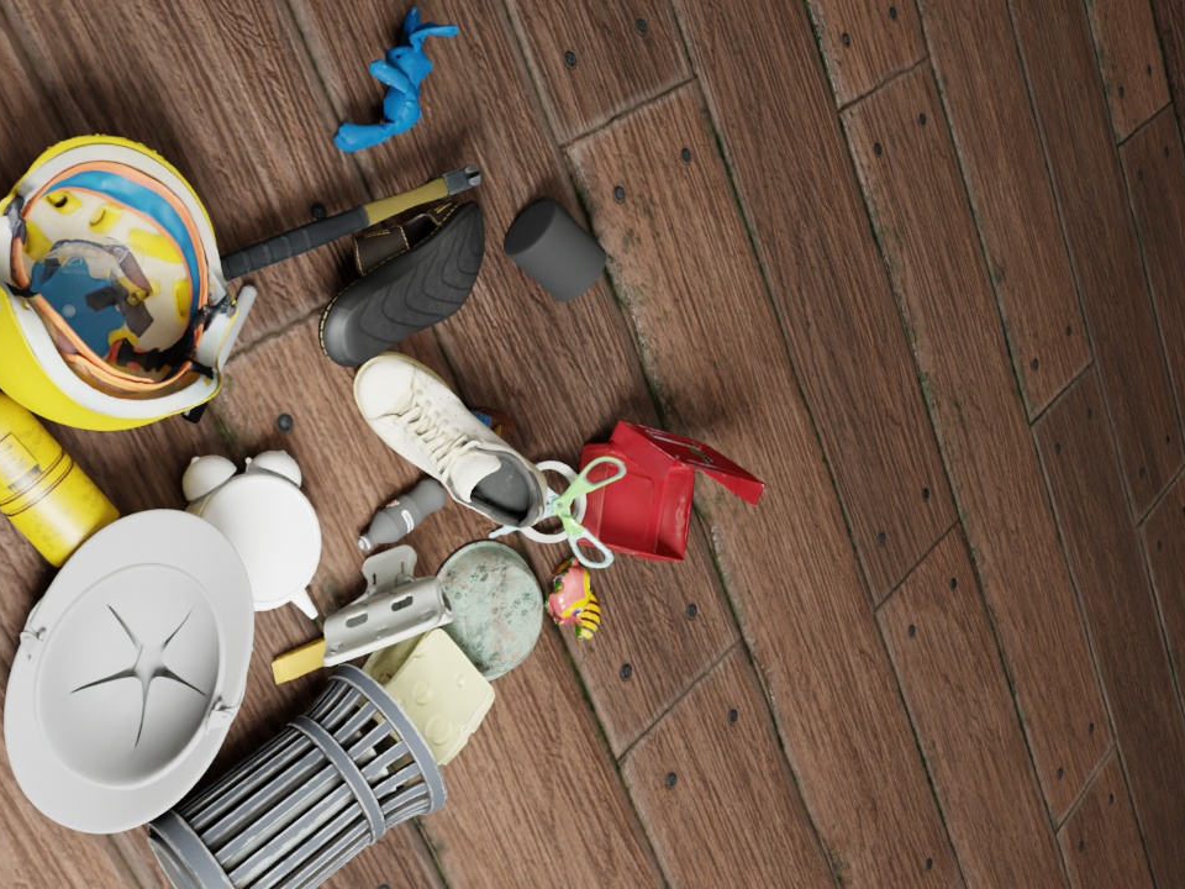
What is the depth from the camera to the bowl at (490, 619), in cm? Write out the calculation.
Opposite edges: (450, 555), (531, 652)
Real span parallel to the image plane ≈ 13.8 cm
Span in the image = √((531 - 450)² + (652 - 555)²) = 126 px
Focal length ≈ 1130 px
Distance = focal length · real span / span in the image = 1130 · 13.8 / 126 = 123.8 cm
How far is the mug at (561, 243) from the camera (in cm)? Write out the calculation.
Opposite edges: (517, 214), (593, 285)
Real span parallel to the image plane ≈ 11.6 cm
Span in the image = √((593 - 517)² + (285 - 214)²) = 104 px
Distance = focal length · real span / span in the image = 1130 · 11.6 / 104 = 126.0 cm
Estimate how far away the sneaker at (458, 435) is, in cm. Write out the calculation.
Opposite edges: (362, 365), (535, 523)
Real span parallel to the image plane ≈ 23.3 cm
Span in the image = √((535 - 362)² + (523 - 365)²) = 234 px
Distance = focal length · real span / span in the image = 1130 · 23.3 / 234 = 112.5 cm
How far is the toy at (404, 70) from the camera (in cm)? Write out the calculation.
Opposite edges: (418, 8), (346, 152)
Real span parallel to the image plane ≈ 16.1 cm
Span in the image = √((418 - 346)² + (152 - 8)²) = 161 px
Distance = focal length · real span / span in the image = 1130 · 16.1 / 161 = 113.0 cm
